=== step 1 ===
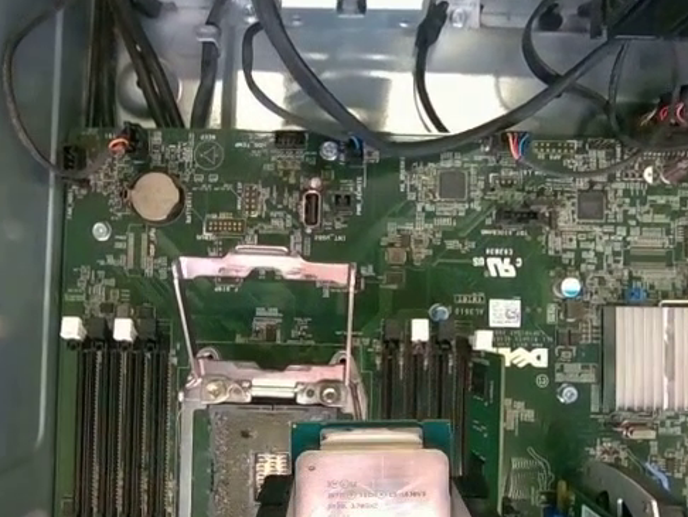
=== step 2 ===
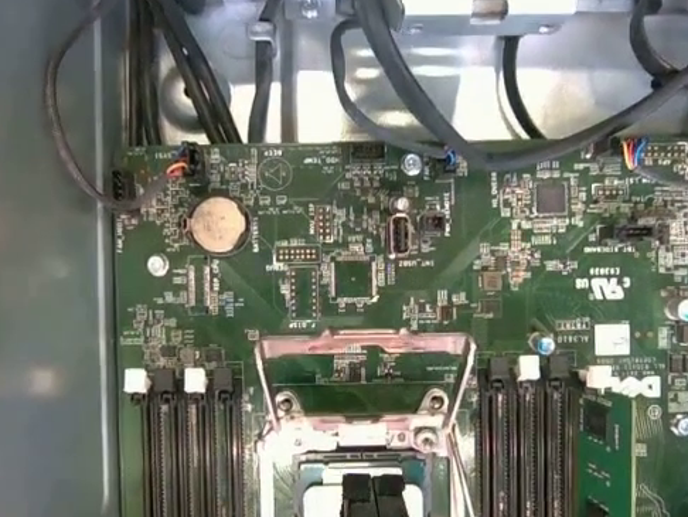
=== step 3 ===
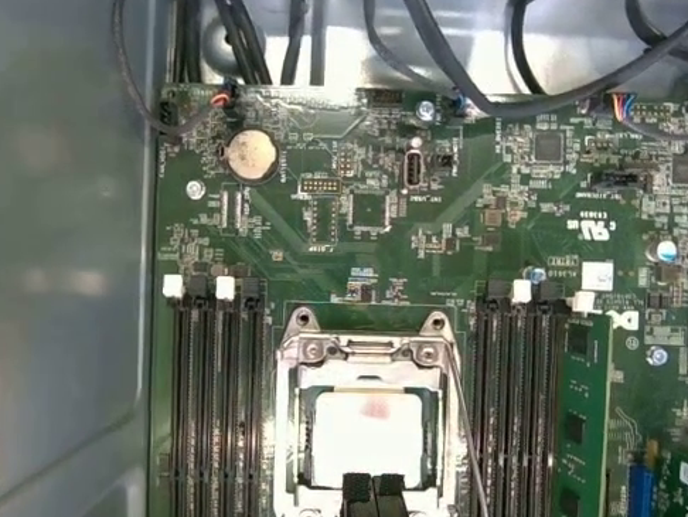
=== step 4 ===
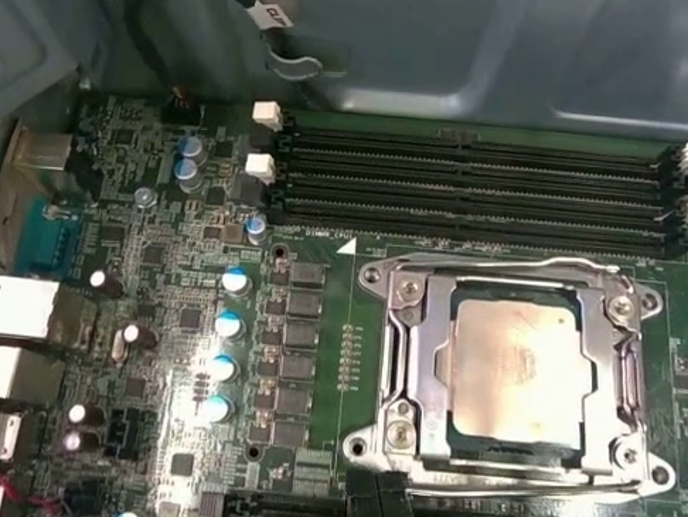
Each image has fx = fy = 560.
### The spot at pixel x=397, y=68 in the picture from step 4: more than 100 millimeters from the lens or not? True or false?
true

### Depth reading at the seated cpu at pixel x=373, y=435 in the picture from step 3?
223 millimeters

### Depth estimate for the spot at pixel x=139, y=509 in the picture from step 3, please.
227 millimeters

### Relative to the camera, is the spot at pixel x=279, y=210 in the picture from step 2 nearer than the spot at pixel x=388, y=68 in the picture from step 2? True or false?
false

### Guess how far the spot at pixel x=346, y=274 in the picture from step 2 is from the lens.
208 millimeters

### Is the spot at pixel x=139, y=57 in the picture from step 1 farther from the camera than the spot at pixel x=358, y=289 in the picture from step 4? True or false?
true

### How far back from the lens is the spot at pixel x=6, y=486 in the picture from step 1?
198 millimeters

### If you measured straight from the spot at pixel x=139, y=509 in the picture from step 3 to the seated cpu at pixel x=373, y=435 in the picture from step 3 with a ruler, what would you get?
102 millimeters

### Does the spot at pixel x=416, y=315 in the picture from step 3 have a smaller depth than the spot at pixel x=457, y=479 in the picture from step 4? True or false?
false

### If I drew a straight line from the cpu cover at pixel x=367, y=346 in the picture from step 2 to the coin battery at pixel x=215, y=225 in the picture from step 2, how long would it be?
70 millimeters

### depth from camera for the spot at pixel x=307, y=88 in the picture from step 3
236 millimeters

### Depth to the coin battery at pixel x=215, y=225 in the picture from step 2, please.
202 millimeters

